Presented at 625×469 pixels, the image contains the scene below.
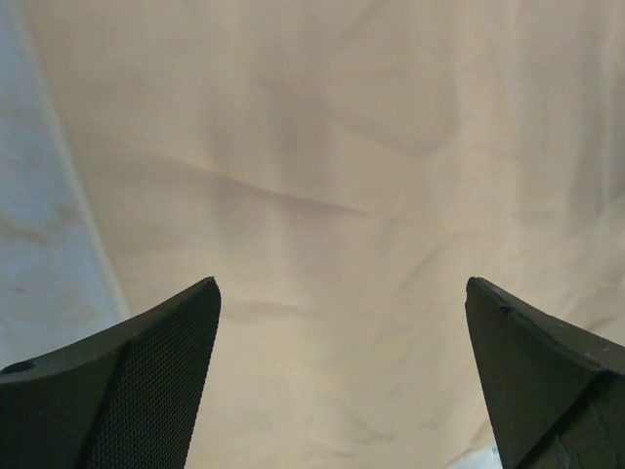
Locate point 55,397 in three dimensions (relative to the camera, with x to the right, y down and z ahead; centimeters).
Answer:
(-3.9, 2.5, 6.7)

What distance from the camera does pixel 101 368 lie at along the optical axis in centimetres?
7.9

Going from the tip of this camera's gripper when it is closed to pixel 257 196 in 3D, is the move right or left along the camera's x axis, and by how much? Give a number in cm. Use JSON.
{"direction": "left", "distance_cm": 4.3}

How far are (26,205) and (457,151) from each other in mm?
261

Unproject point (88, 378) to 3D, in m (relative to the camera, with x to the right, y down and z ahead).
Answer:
(-0.038, 0.025, 0.075)

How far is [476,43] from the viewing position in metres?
0.284

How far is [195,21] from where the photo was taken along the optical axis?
0.747 ft

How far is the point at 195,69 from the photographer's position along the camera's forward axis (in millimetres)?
232

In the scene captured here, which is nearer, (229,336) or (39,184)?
(39,184)

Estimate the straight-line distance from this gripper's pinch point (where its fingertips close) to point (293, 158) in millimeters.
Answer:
129

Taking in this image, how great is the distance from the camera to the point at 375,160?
27.6 centimetres

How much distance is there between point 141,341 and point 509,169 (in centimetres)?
29.8

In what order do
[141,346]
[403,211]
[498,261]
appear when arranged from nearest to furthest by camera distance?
1. [141,346]
2. [403,211]
3. [498,261]

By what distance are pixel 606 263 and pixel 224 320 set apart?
0.346 meters

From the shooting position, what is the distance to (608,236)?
0.365 m

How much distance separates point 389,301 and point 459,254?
6.6cm

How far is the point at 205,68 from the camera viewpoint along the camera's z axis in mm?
234

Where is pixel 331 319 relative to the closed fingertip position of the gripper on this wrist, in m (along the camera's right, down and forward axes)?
(0.002, 0.039, 0.138)

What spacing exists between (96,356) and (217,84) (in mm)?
187

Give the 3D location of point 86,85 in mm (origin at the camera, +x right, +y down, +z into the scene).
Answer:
(-112, -74, 218)

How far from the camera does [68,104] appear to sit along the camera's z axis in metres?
0.217

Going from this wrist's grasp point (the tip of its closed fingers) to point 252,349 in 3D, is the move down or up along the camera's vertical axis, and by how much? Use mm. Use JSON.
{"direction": "down", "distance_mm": 54}

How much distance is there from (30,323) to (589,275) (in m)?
0.422

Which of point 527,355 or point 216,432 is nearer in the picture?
point 527,355

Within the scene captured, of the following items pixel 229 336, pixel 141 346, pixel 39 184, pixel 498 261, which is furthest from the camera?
pixel 498 261

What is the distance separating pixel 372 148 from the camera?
27.4 centimetres

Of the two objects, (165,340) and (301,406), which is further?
(301,406)
